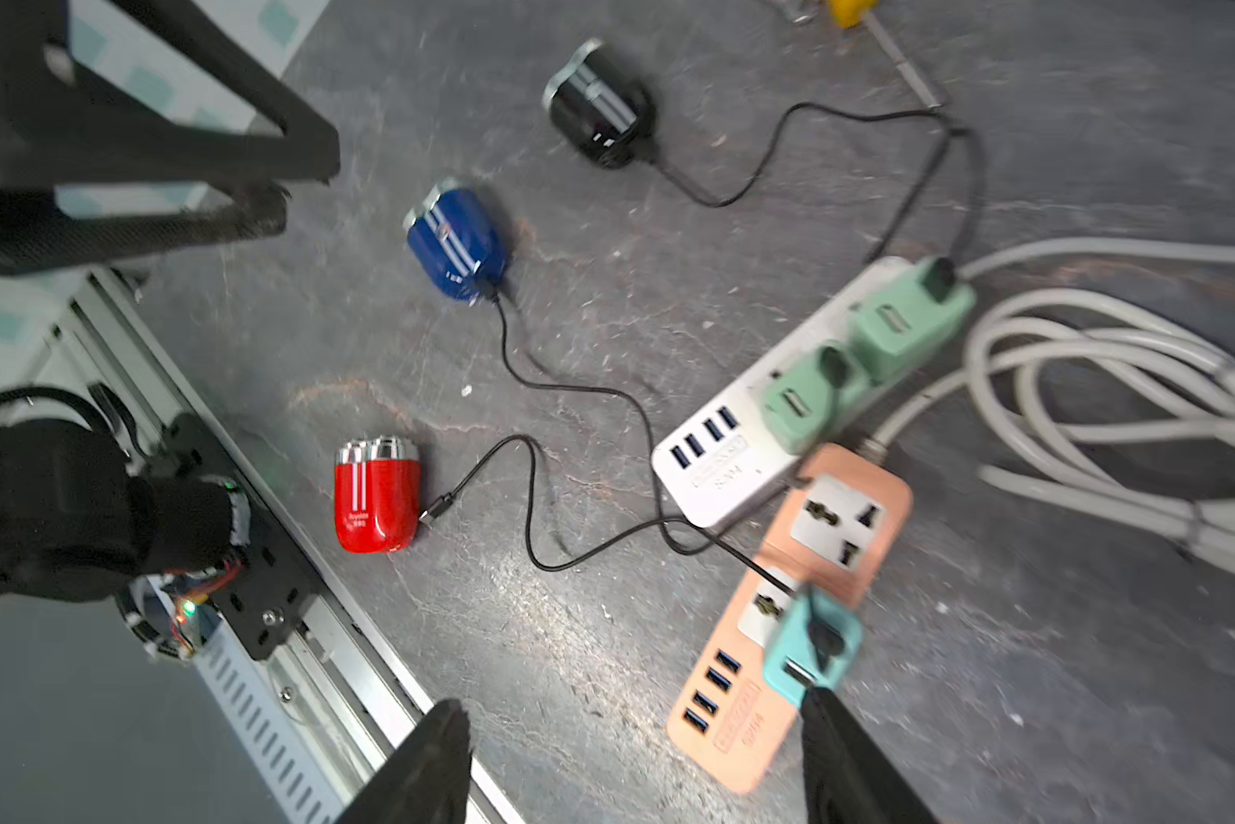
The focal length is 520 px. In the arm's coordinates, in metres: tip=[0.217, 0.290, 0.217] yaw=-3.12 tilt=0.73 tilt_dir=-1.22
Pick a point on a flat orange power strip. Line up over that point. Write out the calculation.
Flat orange power strip: pixel (836, 521)
Spot straight below the gripper: (729, 637)
Gap right in the picture ≈ 0.053 m
Gap up in the picture ≈ 0.053 m
Picture right, in the arm's axes = (cos(yaw), sin(yaw)) = (cos(-3.12), sin(-3.12)) = (-1.000, -0.022)
Picture up, in the arm's axes = (-sin(yaw), cos(yaw)) = (0.022, -1.000)
Move = gap right * picture right + gap up * picture up = 0.053 * (-1.000, -0.022) + 0.053 * (0.022, -1.000) = (-0.052, -0.054) m
New position = tip + move = (0.217, 0.290) + (-0.052, -0.054) = (0.165, 0.236) m
Distance to move = sqrt((-0.052)^2 + (-0.054)^2) = 0.075 m
Lined up before the move (within 0.02 m)? 0.075 >= 0.02, so no
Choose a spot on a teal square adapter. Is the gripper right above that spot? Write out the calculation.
Teal square adapter: pixel (815, 643)
Spot straight below the gripper: (729, 637)
Gap right in the picture ≈ 0.039 m
Gap up in the picture ≈ 0.005 m
Picture right, in the arm's axes = (cos(yaw), sin(yaw)) = (cos(-3.12), sin(-3.12)) = (-1.000, -0.022)
Picture up, in the arm's axes = (-sin(yaw), cos(yaw)) = (0.022, -1.000)
Move = gap right * picture right + gap up * picture up = 0.039 * (-1.000, -0.022) + 0.005 * (0.022, -1.000) = (-0.039, -0.006) m
New position = tip + move = (0.217, 0.290) + (-0.039, -0.006) = (0.178, 0.284) m
Distance to move = sqrt((-0.039)^2 + (-0.006)^2) = 0.039 m
Lined up (within 0.02 m)? 0.039 >= 0.02, so no
